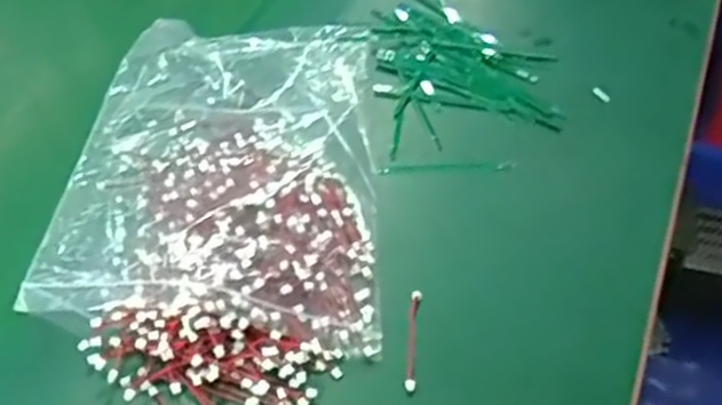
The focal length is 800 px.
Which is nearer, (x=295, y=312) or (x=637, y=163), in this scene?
(x=295, y=312)

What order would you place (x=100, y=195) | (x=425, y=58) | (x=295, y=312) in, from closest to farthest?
(x=295, y=312)
(x=100, y=195)
(x=425, y=58)

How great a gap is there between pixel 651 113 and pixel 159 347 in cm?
33.7

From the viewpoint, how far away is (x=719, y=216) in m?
0.845

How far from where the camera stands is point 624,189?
18.95 inches

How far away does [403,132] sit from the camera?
0.499m

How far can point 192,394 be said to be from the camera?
0.372m

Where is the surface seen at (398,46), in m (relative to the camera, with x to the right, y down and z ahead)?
(0.026, -0.107, 0.553)

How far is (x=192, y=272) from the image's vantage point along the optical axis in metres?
0.393

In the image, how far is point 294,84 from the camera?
0.507 m

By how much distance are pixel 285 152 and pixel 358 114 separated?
65 millimetres

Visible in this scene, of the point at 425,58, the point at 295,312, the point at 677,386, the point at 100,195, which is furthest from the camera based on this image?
the point at 677,386

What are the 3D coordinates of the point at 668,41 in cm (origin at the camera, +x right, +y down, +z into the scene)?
(22.4, -11.7, 59.0)

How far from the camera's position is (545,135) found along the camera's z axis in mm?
506

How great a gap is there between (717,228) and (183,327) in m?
0.654

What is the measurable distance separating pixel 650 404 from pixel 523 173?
0.403m

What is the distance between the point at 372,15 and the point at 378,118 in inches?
4.21

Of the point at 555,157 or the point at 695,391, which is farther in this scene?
the point at 695,391

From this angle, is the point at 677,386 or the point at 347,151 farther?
the point at 677,386

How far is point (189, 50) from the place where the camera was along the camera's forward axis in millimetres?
527

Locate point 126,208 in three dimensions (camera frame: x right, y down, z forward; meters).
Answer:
(-0.130, 0.003, 0.444)

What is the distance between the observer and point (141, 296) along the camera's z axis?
39.2cm

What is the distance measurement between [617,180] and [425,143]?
0.118 meters
